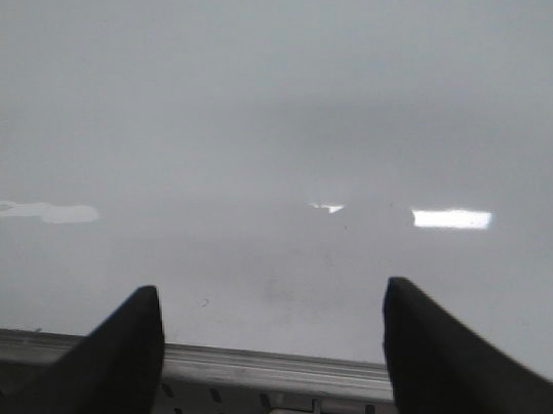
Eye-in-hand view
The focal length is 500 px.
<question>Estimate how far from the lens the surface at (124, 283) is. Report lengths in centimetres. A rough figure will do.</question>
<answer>29 centimetres or so.</answer>
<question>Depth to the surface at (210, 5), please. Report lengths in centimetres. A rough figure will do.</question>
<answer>Looks like 26 centimetres.</answer>
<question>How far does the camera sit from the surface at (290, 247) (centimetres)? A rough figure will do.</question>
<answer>The depth is 27 centimetres.</answer>
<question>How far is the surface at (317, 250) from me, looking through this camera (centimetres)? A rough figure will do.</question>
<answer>Approximately 27 centimetres.</answer>
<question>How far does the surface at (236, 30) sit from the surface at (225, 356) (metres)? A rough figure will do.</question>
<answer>About 0.18 metres.</answer>
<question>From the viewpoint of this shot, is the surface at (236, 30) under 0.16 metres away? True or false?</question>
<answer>false</answer>
